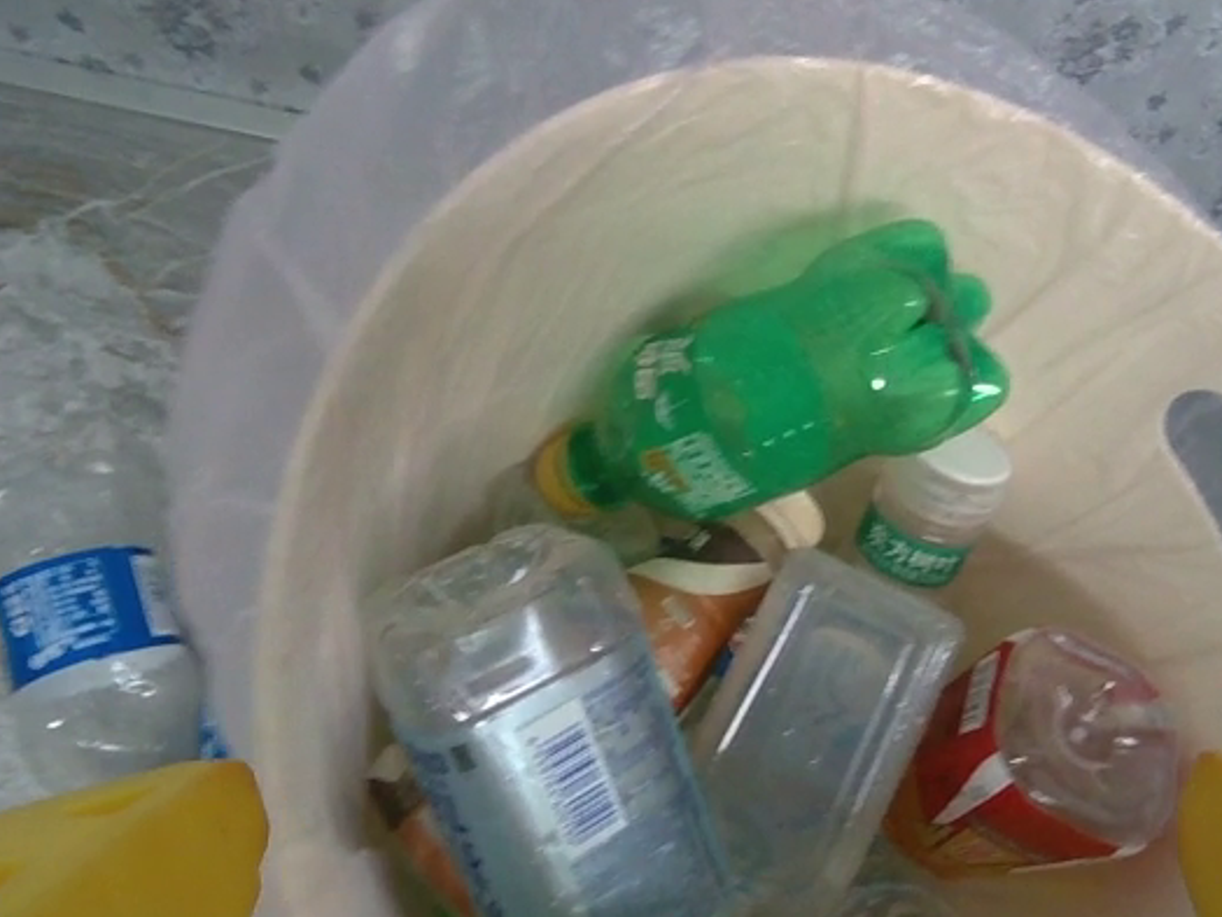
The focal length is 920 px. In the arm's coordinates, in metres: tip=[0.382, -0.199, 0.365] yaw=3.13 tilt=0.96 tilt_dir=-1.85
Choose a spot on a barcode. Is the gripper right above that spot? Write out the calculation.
Barcode: pixel (565, 754)
Going straight down, the gripper lands at: (523, 866)
Gap right in the picture ~ 0.006 m
Gap up in the picture ~ 0.022 m
Picture right, in the arm's axes = (cos(yaw), sin(yaw)) = (cos(3.13), sin(3.13)) = (-1.000, 0.012)
Picture up, in the arm's axes = (-sin(yaw), cos(yaw)) = (-0.012, -1.000)
Move = gap right * picture right + gap up * picture up = 0.006 * (-1.000, 0.012) + 0.022 * (-0.012, -1.000) = (-0.006, -0.022) m
New position = tip + move = (0.382, -0.199) + (-0.006, -0.022) = (0.376, -0.221) m
Distance to move = sqrt((-0.006)**2 + (-0.022)**2) = 0.023 m
Lined up (within 0.02 m)? 0.023 >= 0.02, so no
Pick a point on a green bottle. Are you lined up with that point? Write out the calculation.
Green bottle: pixel (829, 369)
Going straight down, the gripper lands at: (523, 866)
Gap right in the picture ~ 0.066 m
Gap up in the picture ~ 0.121 m
Picture right, in the arm's axes = (cos(yaw), sin(yaw)) = (cos(3.13), sin(3.13)) = (-1.000, 0.012)
Picture up, in the arm's axes = (-sin(yaw), cos(yaw)) = (-0.012, -1.000)
Move = gap right * picture right + gap up * picture up = 0.066 * (-1.000, 0.012) + 0.121 * (-0.012, -1.000) = (-0.067, -0.120) m
New position = tip + move = (0.382, -0.199) + (-0.067, -0.120) = (0.315, -0.319) m
Distance to move = sqrt((-0.067)**2 + (-0.120)**2) = 0.137 m
Lined up (within 0.02 m)? 0.137 >= 0.02, so no
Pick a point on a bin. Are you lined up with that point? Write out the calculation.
Bin: pixel (1218, 512)
Going straight down, the gripper lands at: (523, 866)
Gap right in the picture ~ 0.184 m
Gap up in the picture ~ 0.094 m
Picture right, in the arm's axes = (cos(yaw), sin(yaw)) = (cos(3.13), sin(3.13)) = (-1.000, 0.012)
Picture up, in the arm's axes = (-sin(yaw), cos(yaw)) = (-0.012, -1.000)
Move = gap right * picture right + gap up * picture up = 0.184 * (-1.000, 0.012) + 0.094 * (-0.012, -1.000) = (-0.185, -0.092) m
New position = tip + move = (0.382, -0.199) + (-0.185, -0.092) = (0.197, -0.291) m
Distance to move = sqrt((-0.185)**2 + (-0.092)**2) = 0.207 m
Lined up (within 0.02 m)? 0.207 >= 0.02, so no
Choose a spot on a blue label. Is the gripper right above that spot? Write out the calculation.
Blue label: pixel (82, 605)
Going straight down, the gripper lands at: (523, 866)
Gap right in the picture ~ -0.142 m
Gap up in the picture ~ 0.092 m
Picture right, in the arm's axes = (cos(yaw), sin(yaw)) = (cos(3.13), sin(3.13)) = (-1.000, 0.012)
Picture up, in the arm's axes = (-sin(yaw), cos(yaw)) = (-0.012, -1.000)
Move = gap right * picture right + gap up * picture up = -0.142 * (-1.000, 0.012) + 0.092 * (-0.012, -1.000) = (0.141, -0.094) m
New position = tip + move = (0.382, -0.199) + (0.141, -0.094) = (0.523, -0.293) m
Distance to move = sqrt(0.141**2 + (-0.094)**2) = 0.169 m
Lined up (within 0.02 m)? 0.169 >= 0.02, so no
